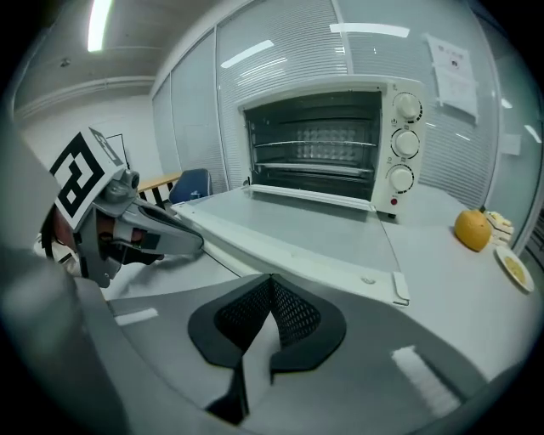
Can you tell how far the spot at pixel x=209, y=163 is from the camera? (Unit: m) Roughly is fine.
The depth is 1.28 m.
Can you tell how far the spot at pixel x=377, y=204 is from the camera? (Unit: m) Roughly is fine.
The depth is 0.20 m.
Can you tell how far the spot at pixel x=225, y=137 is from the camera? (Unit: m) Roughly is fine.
The depth is 1.04 m.
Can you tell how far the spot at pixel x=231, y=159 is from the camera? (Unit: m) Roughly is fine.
The depth is 1.11 m.
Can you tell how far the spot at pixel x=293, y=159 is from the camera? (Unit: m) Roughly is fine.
The depth is 0.50 m.
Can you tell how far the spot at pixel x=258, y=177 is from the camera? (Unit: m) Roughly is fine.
The depth is 0.39 m.
